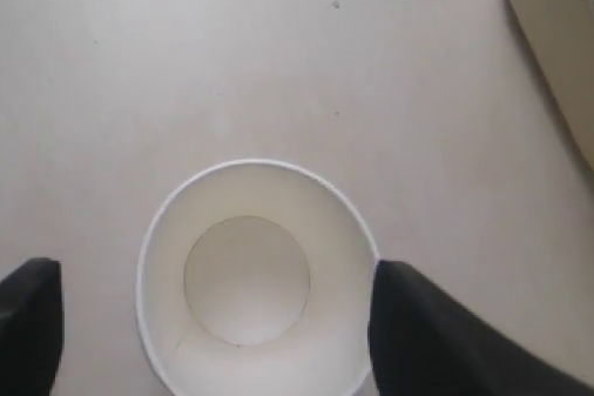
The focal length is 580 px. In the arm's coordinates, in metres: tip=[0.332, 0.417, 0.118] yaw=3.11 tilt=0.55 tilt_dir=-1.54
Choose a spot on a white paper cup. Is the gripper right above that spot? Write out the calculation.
White paper cup: pixel (256, 263)
Where the gripper would land: (225, 278)
Gap right in the picture ≈ 0.014 m
Gap up in the picture ≈ 0.006 m
Picture right, in the arm's axes = (cos(yaw), sin(yaw)) = (cos(3.11), sin(3.11)) = (-1.000, 0.032)
Picture up, in the arm's axes = (-sin(yaw), cos(yaw)) = (-0.032, -1.000)
Move = gap right × picture right + gap up × picture up = 0.014 × (-1.000, 0.032) + 0.006 × (-0.032, -1.000) = (-0.014, -0.006) m
Goal = tip + move = (0.332, 0.417) + (-0.014, -0.006) = (0.318, 0.411) m
Length of the move = √((-0.014)² + (-0.006)²) = 0.015 m
Lined up (within 0.02 m)? 0.015 < 0.02, so yes
